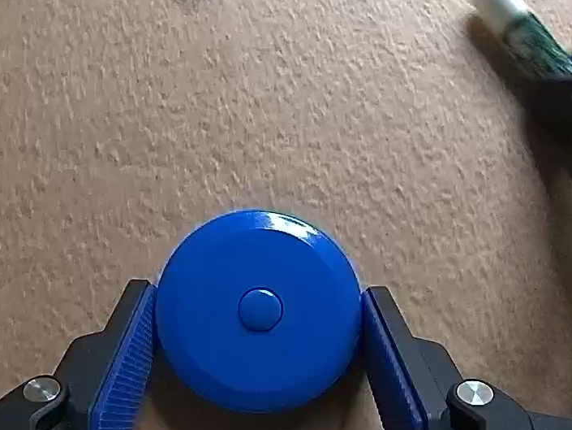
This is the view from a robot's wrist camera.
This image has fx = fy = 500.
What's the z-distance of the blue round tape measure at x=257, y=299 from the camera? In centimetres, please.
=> 11 centimetres
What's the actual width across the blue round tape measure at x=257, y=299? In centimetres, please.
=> 5 centimetres
